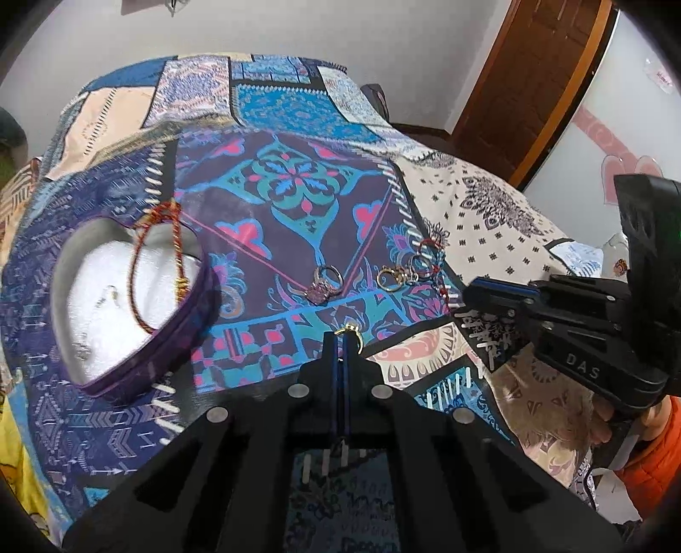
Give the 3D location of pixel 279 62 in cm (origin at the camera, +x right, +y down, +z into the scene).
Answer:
(-16.3, -55.2, 50.2)

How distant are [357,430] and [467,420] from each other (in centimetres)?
3.2

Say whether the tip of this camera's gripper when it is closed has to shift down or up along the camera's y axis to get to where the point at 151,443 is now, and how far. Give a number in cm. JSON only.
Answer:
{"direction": "down", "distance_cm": 4.3}

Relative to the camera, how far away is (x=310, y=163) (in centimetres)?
20.8

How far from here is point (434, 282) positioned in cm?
19.8

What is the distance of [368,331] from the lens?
0.505 feet

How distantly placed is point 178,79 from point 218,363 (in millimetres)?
614

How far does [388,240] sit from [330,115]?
1.315ft

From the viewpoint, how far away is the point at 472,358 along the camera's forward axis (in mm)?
158

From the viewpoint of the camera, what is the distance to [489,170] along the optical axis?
63.24 inches

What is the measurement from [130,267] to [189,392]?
0.07 metres

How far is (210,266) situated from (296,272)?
2.15 inches

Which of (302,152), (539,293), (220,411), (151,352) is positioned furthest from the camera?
(302,152)

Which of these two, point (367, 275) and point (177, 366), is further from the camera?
point (367, 275)

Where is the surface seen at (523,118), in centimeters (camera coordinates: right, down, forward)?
(121.4, -104.7, 119.9)

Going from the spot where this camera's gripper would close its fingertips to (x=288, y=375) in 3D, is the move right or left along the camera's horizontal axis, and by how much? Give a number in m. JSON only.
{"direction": "left", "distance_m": 0.027}

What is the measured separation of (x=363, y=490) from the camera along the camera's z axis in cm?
9.2

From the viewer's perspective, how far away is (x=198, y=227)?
15.1 centimetres

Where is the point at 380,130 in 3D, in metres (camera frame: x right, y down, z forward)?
(0.080, -0.297, 0.480)

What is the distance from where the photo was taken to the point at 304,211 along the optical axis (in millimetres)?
178

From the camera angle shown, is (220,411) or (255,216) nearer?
(220,411)

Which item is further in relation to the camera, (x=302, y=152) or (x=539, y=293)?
(x=302, y=152)

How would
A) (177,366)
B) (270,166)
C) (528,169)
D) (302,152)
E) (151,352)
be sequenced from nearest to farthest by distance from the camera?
(151,352) < (177,366) < (270,166) < (302,152) < (528,169)

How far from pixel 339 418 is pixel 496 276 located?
0.586 feet

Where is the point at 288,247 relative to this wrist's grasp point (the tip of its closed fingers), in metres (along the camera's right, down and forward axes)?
(-0.035, -0.053, 0.038)

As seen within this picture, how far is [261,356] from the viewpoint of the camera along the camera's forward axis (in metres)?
0.13

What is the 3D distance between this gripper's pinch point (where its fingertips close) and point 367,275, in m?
0.07
